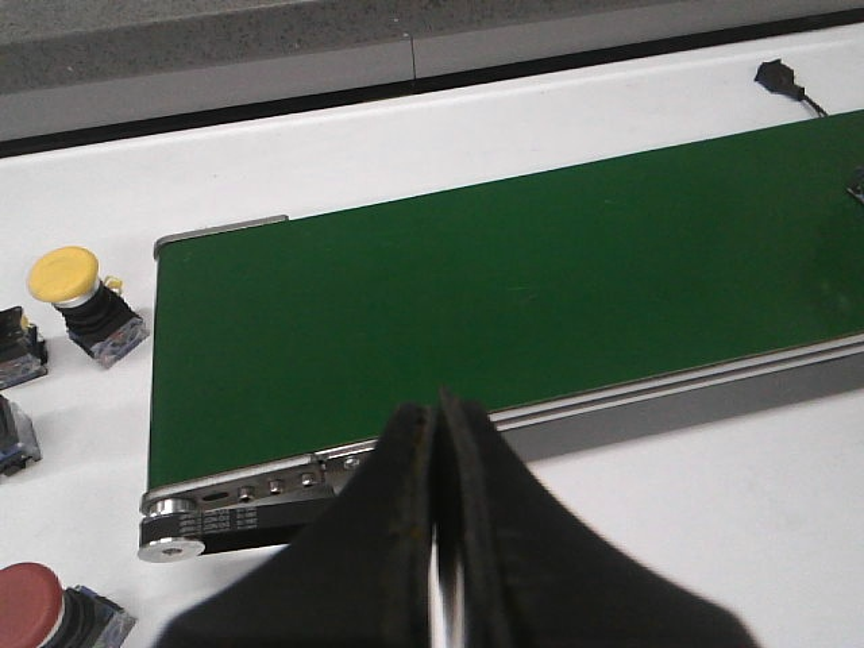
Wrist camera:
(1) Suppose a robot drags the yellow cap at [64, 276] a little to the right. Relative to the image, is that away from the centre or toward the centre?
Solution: Toward the centre.
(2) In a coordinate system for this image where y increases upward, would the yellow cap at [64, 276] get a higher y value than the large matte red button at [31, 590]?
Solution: Yes.
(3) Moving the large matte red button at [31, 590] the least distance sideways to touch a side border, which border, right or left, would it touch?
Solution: Left.
